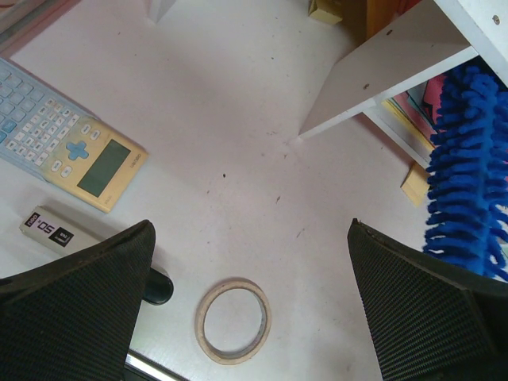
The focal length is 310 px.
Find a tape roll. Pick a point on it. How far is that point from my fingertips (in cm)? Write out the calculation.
Where the fingertips would meet: at (250, 227), depth: about 14.9 cm
Tape roll: at (223, 357), depth: about 35.2 cm
Ahead = object depth - fingertip depth = 35.2 - 14.9 = 20.3 cm
Right of the fingertips: about -3.3 cm
Down from the fingertips: about 17.3 cm
Total distance = sqrt(ahead^2 + right^2 + down^2) = sqrt(20.3^2 + (-3.3)^2 + 17.3^2) = 26.9 cm
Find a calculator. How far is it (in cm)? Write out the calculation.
Position in the image: (55, 140)
Edges: (32, 173), (76, 103)
Apparent size = sqrt((76 - 32)^2 + (173 - 103)^2) = 83 px
Actual size: about 8.1 cm
Depth = focal length * actual size / apparent size = 310 * 8.1 / 83 = 30.3 cm
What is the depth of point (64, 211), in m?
0.310
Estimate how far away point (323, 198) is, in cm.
45.6
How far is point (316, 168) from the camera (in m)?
0.459
